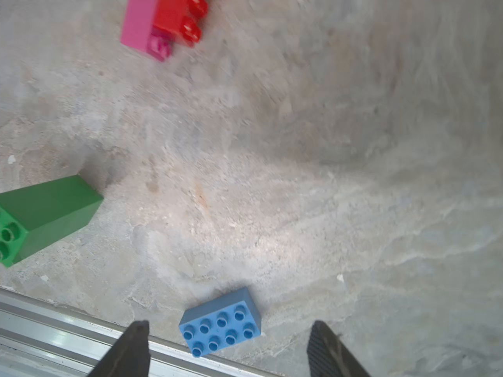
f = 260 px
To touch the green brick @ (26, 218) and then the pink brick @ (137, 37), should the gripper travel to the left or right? right
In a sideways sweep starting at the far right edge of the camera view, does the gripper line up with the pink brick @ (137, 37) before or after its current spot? after
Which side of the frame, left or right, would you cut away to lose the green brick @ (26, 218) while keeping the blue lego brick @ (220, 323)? left
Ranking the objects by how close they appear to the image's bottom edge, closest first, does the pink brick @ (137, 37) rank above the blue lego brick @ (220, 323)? no
